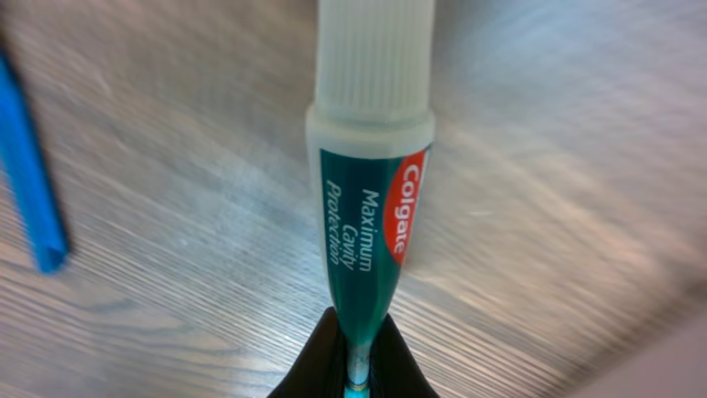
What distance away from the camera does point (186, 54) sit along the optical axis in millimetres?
128

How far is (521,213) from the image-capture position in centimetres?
14.5

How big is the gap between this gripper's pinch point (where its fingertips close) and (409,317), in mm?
87

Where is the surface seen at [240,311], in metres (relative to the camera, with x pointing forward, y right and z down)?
(0.181, -0.058, 0.056)

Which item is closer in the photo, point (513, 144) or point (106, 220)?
point (513, 144)

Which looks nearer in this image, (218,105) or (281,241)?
(218,105)

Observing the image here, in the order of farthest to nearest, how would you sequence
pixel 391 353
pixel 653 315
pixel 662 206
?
pixel 653 315, pixel 662 206, pixel 391 353

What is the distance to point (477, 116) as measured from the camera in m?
0.13

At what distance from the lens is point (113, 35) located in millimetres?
127

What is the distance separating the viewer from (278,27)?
121 millimetres

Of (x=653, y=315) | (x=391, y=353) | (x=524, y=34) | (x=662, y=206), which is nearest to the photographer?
(x=391, y=353)

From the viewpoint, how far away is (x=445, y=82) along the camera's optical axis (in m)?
0.12

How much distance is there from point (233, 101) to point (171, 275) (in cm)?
9.5

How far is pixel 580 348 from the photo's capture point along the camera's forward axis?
0.17 meters

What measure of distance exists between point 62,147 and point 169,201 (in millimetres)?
48

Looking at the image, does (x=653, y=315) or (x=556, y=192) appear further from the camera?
(x=653, y=315)

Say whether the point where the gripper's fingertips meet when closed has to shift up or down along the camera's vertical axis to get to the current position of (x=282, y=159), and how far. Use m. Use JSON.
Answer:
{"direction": "up", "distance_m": 0.050}

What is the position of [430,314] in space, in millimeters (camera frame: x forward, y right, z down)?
(173, 36, 55)

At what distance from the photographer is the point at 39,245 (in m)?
0.16

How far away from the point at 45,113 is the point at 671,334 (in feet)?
0.95

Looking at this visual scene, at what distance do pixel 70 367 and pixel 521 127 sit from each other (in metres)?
0.28

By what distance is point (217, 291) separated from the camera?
0.18 m

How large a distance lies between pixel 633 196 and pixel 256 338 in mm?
184

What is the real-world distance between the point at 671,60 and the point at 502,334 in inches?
5.11

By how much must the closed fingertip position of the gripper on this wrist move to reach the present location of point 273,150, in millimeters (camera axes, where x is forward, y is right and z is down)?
(46, -31, -53)

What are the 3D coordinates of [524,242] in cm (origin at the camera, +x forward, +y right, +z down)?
(15.1, 7.2, 1.8)

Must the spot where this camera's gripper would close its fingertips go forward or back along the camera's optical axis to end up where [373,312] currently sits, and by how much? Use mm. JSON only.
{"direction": "back", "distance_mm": 19}
